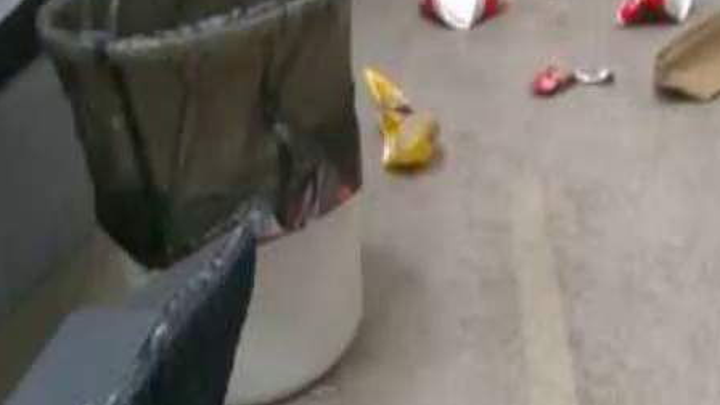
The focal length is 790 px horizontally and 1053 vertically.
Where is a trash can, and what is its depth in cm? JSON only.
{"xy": [201, 53], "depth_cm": 53.2}
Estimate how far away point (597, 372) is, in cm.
66.1
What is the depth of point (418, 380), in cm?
67.7
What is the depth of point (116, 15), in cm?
69.1
